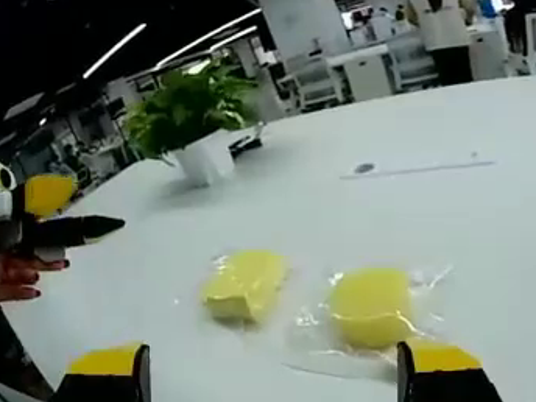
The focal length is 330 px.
- Is the potted plant seen at (179, 122) or the square yellow silicone block seen at (242, 293) the nearer one? Return JSON.
- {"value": "square yellow silicone block"}
- Tell me if the square yellow silicone block seen at (242, 293) would slide into a 5 centimeters opening without touching the sides. Return JSON.
- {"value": false}
- How far would I have to move to get from the square yellow silicone block seen at (242, 293) to the potted plant seen at (179, 122) in a straight line? Answer in cm. Return JSON.
- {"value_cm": 53.3}
